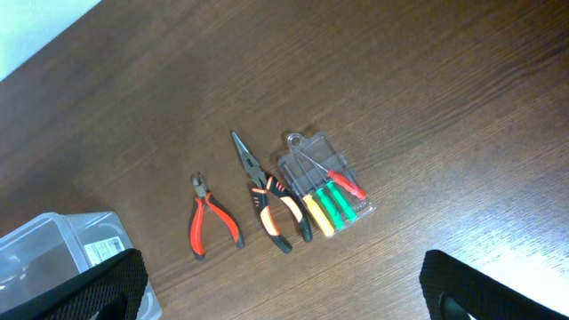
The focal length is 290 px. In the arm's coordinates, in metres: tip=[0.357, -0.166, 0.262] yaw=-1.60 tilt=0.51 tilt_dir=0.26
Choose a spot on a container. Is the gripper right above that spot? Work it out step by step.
Container: pixel (80, 243)
Where the gripper would land: (317, 200)
Gap right in the image ≈ -0.255 m
Gap up in the image ≈ -0.046 m
Image right, in the arm's axes = (cos(yaw), sin(yaw)) = (cos(-1.60), sin(-1.60)) = (-0.029, -1.000)
Image up, in the arm's axes = (-sin(yaw), cos(yaw)) = (1.000, -0.029)
Move = gap right × image right + gap up × image up = -0.255 × (-0.029, -1.000) + (-0.046) × (1.000, -0.029) = (-0.039, 0.256) m
Goal = tip + move = (0.357, -0.166) + (-0.039, 0.256) = (0.318, 0.090) m
Distance to move = √((-0.039)² + 0.256²) = 0.259 m
Lined up (within 0.02 m)? 0.259 ≥ 0.02, so no
